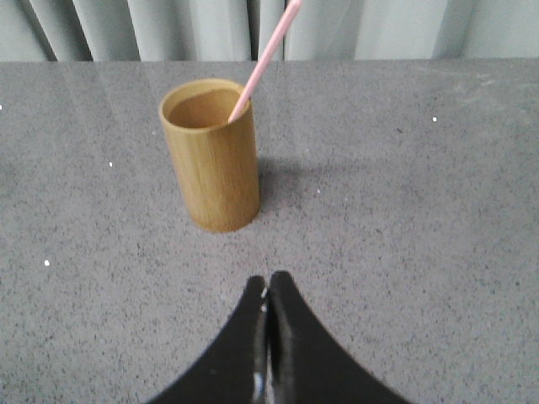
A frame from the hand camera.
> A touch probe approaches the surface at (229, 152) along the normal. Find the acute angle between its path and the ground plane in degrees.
1
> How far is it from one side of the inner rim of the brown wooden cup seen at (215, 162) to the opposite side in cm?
7.6
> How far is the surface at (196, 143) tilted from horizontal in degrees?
89
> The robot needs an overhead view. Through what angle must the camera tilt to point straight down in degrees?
44
